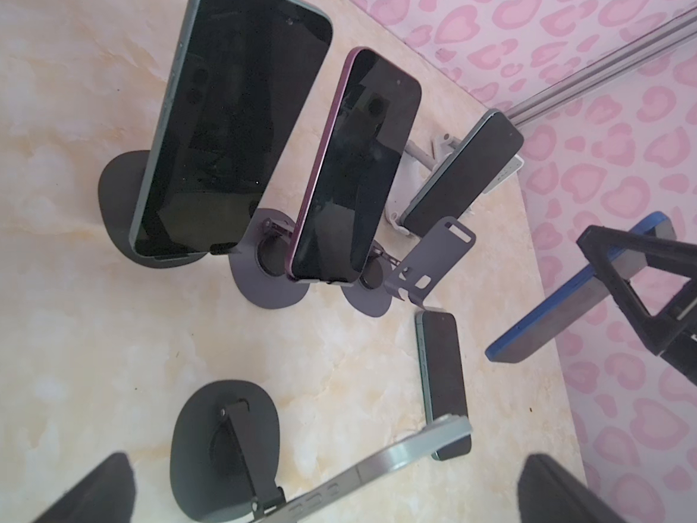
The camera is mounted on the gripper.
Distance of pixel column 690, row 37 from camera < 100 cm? Yes.
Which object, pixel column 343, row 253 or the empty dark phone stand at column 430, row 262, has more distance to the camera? empty dark phone stand at column 430, row 262
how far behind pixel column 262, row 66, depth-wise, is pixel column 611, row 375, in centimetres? 55.9
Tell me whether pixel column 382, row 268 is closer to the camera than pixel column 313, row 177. No.
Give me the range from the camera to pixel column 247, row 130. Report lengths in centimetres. 20.0
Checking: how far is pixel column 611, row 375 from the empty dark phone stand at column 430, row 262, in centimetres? 57.0
